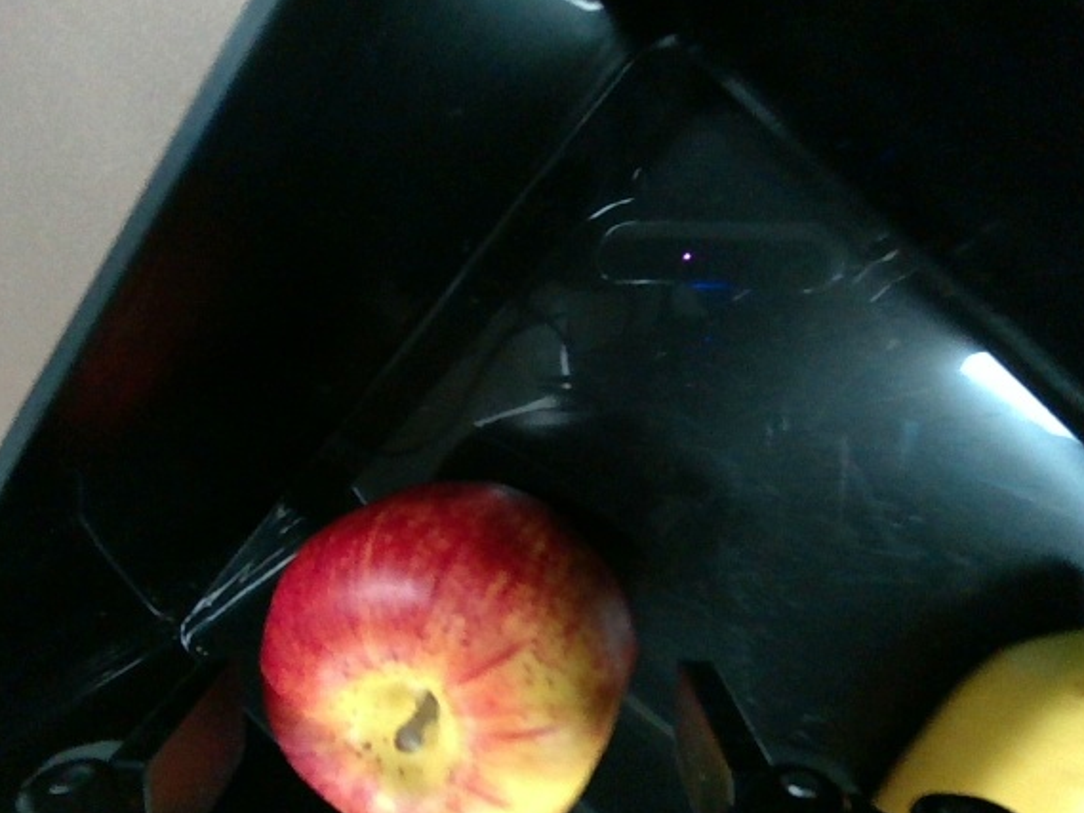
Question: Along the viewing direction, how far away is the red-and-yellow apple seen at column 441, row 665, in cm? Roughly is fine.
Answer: 12 cm

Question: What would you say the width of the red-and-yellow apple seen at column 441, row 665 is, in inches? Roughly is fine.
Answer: 3 in

